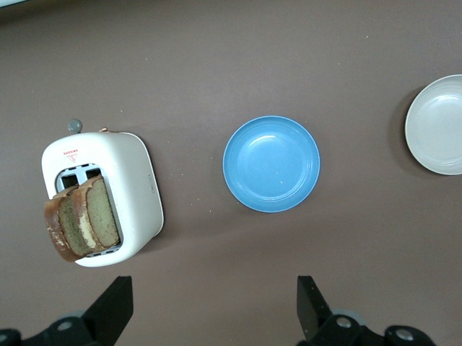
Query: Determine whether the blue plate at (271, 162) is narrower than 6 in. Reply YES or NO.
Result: NO
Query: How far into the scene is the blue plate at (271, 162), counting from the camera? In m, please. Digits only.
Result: 0.589
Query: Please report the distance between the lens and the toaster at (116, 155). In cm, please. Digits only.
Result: 45.4
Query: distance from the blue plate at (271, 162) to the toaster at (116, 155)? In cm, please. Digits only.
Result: 30.3
